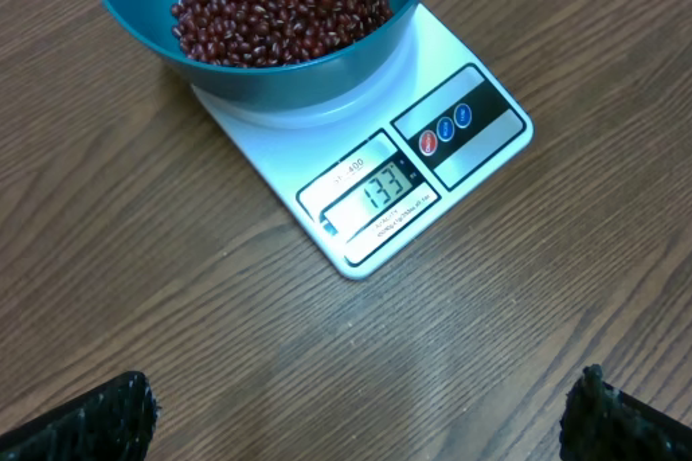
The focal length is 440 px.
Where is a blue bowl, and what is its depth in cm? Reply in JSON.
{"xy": [289, 86], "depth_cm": 19.9}
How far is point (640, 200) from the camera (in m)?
0.274
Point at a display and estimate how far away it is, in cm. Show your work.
Position in the image: (384, 187)
Opposite edges: (333, 227), (402, 173)
Apparent size = sqrt((402 - 333)^2 + (227 - 173)^2) = 88 px
True size ≈ 5.2 cm
Distance = focal length * true size / apparent size = 440 * 5.2 / 88 = 26.0 cm
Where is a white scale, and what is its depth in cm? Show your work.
Position in the image: (370, 159)
Opposite edges: (273, 189), (456, 39)
Apparent size = sqrt((456 - 273)^2 + (189 - 39)^2) = 237 px
True size ≈ 15.0 cm
Distance = focal length * true size / apparent size = 440 * 15.0 / 237 = 27.8 cm
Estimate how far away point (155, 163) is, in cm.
28.2
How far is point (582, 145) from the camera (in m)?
0.284
